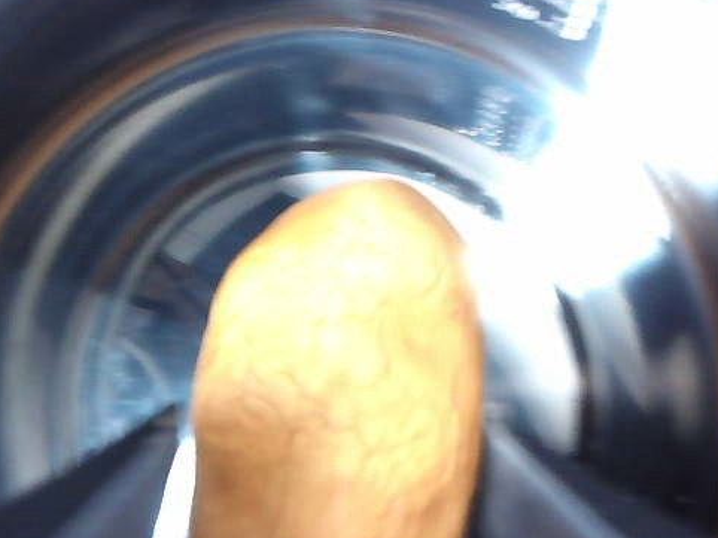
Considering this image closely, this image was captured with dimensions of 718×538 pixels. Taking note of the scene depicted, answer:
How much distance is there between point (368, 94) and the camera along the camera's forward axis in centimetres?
16.7

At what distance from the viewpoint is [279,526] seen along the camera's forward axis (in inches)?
3.82

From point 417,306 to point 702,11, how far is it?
0.207 feet

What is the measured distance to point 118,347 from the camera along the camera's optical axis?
0.183m

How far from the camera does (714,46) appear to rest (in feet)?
0.358

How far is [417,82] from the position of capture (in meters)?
0.160

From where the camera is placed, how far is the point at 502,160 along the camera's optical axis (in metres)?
0.162

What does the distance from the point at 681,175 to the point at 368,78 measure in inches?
2.89

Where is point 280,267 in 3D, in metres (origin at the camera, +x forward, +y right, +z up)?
(0.109, -0.013, 0.000)

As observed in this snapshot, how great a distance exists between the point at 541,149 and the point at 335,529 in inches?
3.79

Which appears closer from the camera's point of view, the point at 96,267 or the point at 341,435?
the point at 341,435

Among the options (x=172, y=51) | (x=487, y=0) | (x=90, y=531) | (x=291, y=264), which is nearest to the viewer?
(x=90, y=531)

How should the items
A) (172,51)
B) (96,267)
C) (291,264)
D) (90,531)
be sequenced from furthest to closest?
1. (96,267)
2. (172,51)
3. (291,264)
4. (90,531)

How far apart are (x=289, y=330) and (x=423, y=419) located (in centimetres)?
2.5

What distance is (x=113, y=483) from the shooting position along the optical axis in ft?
0.310

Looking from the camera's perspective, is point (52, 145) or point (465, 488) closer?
point (465, 488)

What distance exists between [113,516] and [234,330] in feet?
0.105

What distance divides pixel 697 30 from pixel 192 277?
131mm

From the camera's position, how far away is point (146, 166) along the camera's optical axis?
173 millimetres

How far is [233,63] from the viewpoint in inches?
6.33

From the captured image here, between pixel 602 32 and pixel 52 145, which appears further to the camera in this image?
pixel 52 145

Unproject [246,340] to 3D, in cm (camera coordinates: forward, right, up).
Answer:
(10.5, -1.8, -1.1)

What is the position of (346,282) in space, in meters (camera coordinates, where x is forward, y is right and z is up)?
(0.106, -0.002, -0.002)
